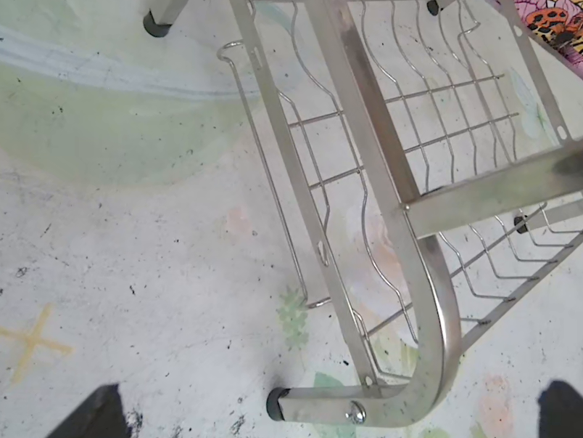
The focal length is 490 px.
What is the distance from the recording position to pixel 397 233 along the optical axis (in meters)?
0.179

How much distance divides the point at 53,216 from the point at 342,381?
7.58 inches

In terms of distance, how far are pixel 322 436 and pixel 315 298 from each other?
0.074 metres

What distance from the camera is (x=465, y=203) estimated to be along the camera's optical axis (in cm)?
15.6

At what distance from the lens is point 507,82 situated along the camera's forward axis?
0.532 metres

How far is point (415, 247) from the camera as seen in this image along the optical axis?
6.89 inches

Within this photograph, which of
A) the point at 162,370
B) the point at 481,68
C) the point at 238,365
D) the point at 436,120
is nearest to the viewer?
the point at 162,370

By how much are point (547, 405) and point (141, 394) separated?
0.211 meters

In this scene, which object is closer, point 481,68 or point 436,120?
point 436,120

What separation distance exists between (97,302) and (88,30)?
14.3 centimetres

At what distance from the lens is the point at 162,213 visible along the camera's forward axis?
28.6cm

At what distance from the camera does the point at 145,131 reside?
29.0cm

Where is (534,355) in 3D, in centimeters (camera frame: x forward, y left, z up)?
(44.5, -22.1, -11.2)

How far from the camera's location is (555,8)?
0.596 meters

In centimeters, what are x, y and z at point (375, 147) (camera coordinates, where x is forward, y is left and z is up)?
(17.5, -3.1, 2.5)

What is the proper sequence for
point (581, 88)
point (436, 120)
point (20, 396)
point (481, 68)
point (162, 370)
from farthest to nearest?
1. point (581, 88)
2. point (481, 68)
3. point (436, 120)
4. point (162, 370)
5. point (20, 396)

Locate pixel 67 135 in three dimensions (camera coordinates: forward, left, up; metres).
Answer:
(0.267, 0.117, 0.043)

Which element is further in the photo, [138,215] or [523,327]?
[523,327]

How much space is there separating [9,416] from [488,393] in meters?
0.326

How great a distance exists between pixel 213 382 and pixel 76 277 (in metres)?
0.088

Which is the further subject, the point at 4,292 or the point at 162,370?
the point at 162,370

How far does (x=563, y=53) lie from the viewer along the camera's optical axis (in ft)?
2.199

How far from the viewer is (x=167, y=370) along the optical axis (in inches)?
10.76
